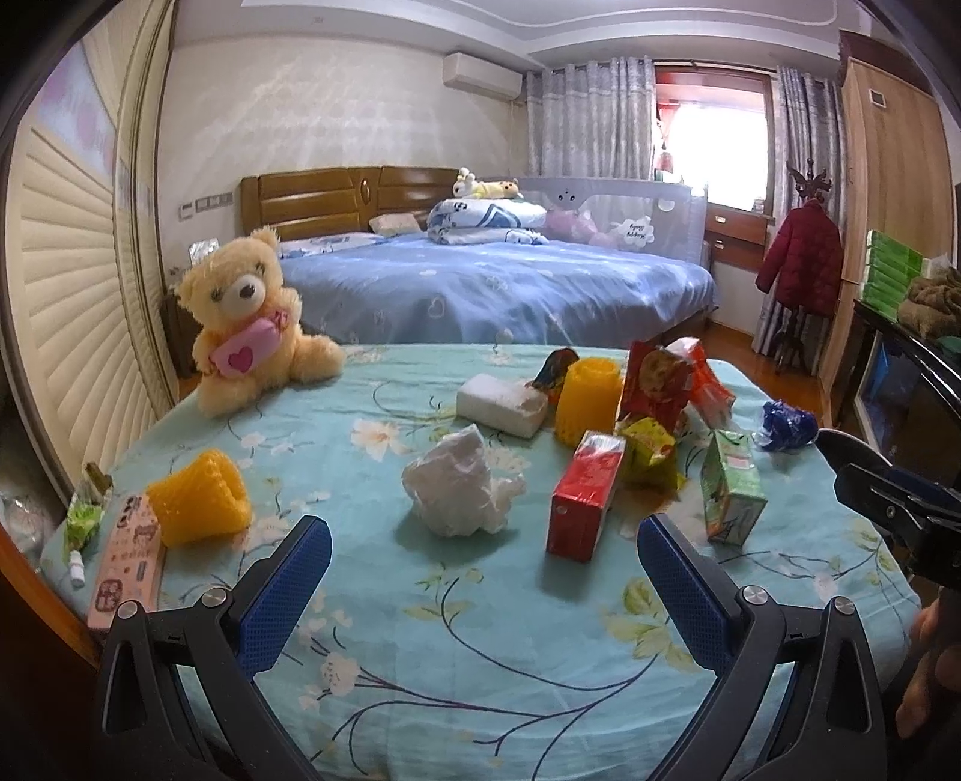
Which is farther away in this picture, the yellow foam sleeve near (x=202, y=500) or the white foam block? the white foam block
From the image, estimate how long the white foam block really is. 0.091 meters
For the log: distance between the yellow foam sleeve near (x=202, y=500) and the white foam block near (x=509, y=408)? 0.275 meters
